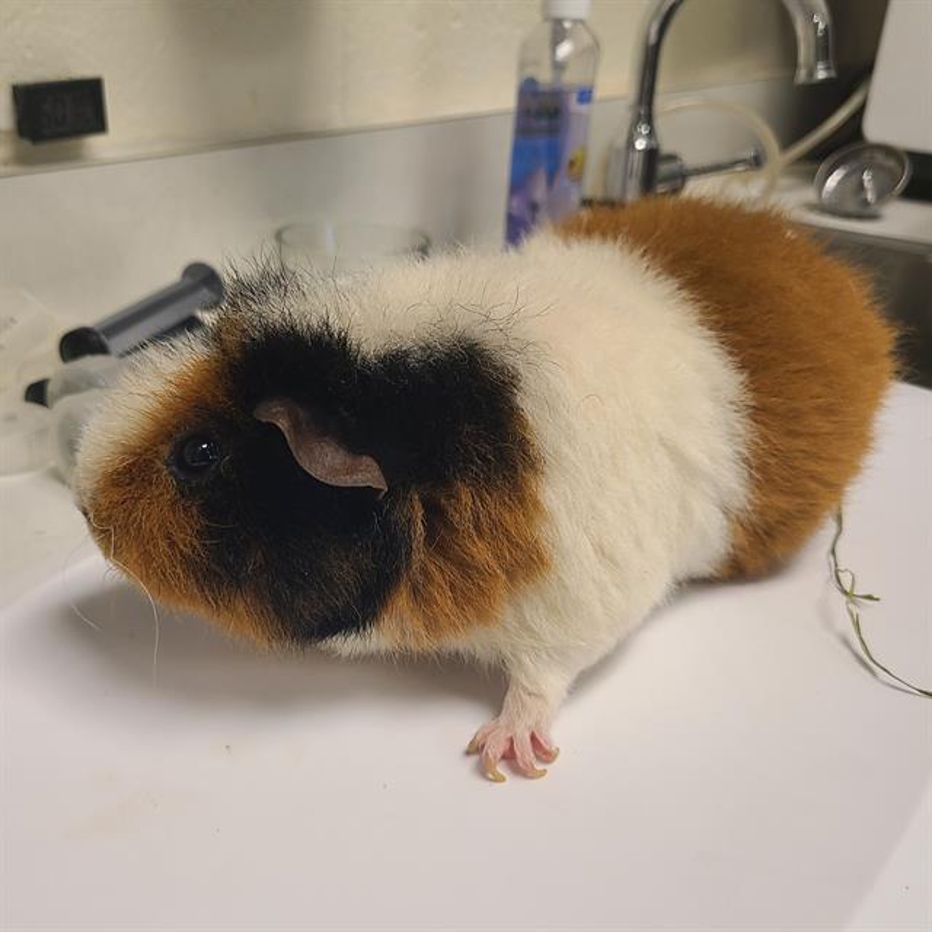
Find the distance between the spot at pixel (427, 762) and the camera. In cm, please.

Around 38.0 cm.

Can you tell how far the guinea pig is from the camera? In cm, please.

Around 36.9 cm.

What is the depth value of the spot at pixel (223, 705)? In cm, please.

Around 39.4 cm.

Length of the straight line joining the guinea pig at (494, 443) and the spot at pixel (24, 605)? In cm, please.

Around 15.2 cm.

